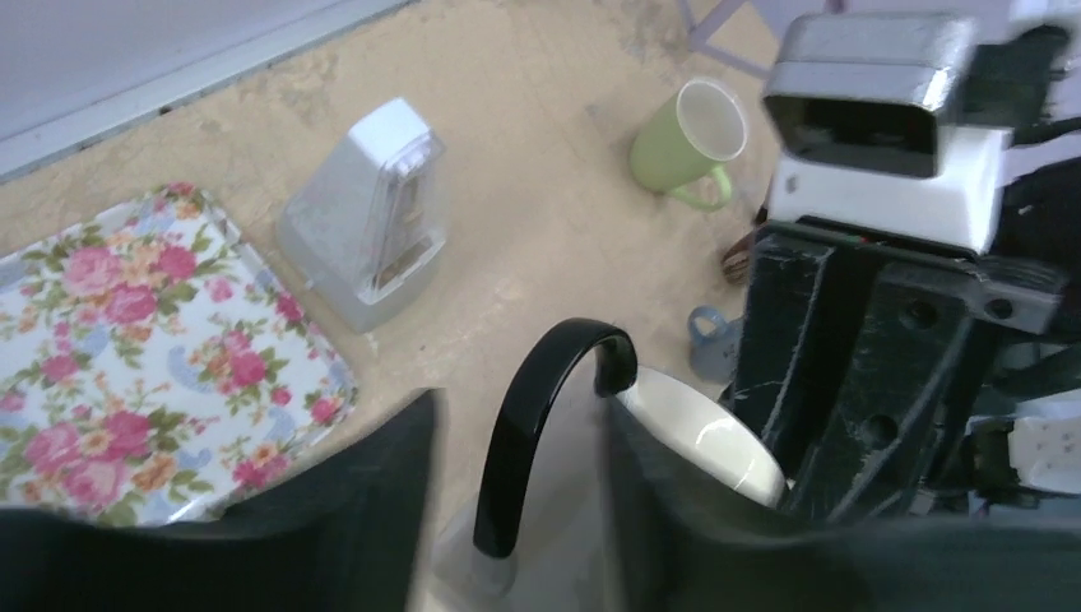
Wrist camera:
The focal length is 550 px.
Question: How far should the mug at pixel (x=710, y=128) move left/right, up/down and forward/back, in the camera's frame, to reach where the black handle at pixel (x=575, y=337) is? Use centimetres. No need to be exact.
Answer: left: 16 / down: 19 / back: 41

Question: Does moving the flowered tray at pixel (x=177, y=383) to where the mug is mean moving it farther from the camera or closer to the camera?
Answer: farther

Question: Do you think the mug is narrow enough for the gripper fingers if they open to 4 cm?
Answer: No.

Question: Given the mug, is the flowered tray at pixel (x=177, y=383) down or up from it in the picture?
Answer: down

Question: The flowered tray at pixel (x=177, y=383) stays put; if you carried the black handle there, would you move it right or left across the image?
Answer: left

